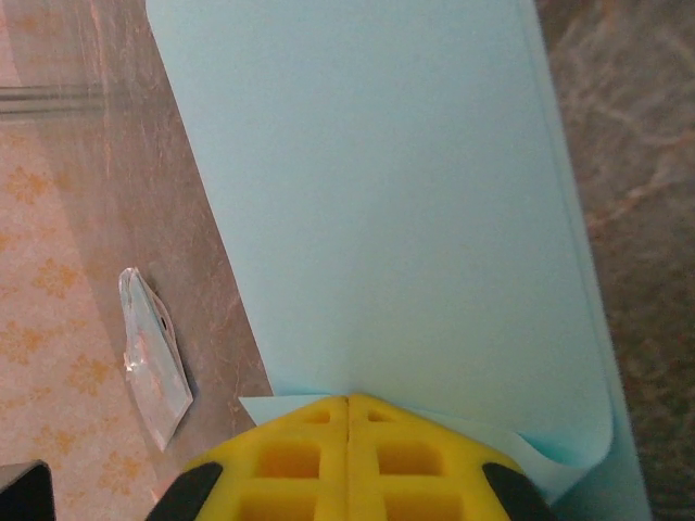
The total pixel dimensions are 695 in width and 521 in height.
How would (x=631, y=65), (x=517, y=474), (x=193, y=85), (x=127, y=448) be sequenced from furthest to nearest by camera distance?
(x=127, y=448) → (x=193, y=85) → (x=517, y=474) → (x=631, y=65)

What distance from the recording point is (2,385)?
522 mm

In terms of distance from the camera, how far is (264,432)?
7.3 centimetres

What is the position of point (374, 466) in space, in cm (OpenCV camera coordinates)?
(0.3, 3.1, 6.3)

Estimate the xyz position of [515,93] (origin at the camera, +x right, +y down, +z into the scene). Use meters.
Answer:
(0.019, -0.019, 0.050)

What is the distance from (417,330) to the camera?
7.5 cm

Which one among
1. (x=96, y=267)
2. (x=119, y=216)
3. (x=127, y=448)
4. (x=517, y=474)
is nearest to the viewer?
(x=517, y=474)

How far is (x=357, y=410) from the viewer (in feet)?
0.268

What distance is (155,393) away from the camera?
284 mm

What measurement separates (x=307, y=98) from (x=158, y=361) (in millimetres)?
222

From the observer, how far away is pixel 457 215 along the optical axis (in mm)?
61

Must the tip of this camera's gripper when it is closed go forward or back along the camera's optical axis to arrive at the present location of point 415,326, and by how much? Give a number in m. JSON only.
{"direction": "back", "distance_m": 0.019}

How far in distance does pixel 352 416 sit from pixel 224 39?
8.9 cm

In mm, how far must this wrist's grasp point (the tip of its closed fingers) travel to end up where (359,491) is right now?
36

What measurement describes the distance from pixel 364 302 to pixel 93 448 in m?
0.627

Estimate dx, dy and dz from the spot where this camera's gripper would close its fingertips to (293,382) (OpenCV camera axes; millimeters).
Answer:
(-17, 0, 25)

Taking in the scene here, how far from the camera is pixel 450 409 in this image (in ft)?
0.241

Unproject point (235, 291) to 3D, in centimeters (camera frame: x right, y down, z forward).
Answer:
(-3.8, 1.1, 13.7)

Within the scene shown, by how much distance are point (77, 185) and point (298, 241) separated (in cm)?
37.2

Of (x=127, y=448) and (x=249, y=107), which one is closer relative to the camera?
(x=249, y=107)

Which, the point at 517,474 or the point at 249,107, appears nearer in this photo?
the point at 517,474

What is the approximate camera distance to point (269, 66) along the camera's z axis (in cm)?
8.8

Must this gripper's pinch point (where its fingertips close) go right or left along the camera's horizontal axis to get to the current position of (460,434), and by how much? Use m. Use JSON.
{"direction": "right", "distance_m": 0.018}

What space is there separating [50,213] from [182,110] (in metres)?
0.594

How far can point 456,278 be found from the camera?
0.065 m

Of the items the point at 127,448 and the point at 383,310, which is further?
the point at 127,448

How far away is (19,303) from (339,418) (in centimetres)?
64.1
